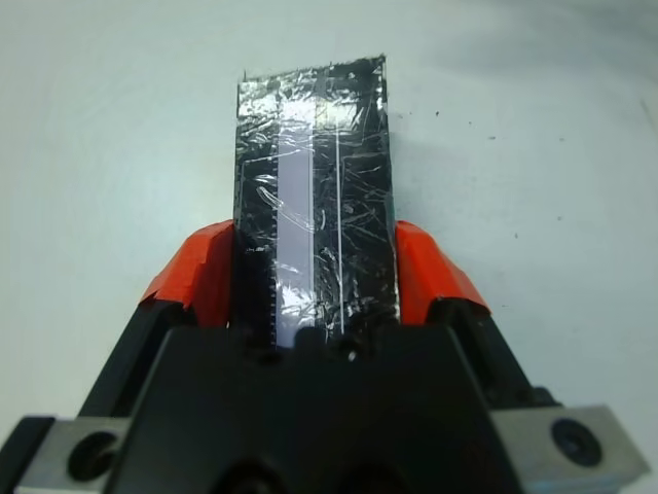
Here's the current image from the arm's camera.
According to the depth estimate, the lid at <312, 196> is 0.112 m from the camera.
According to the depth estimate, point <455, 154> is 0.157 m from the camera.
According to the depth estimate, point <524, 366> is 0.118 m from the camera.
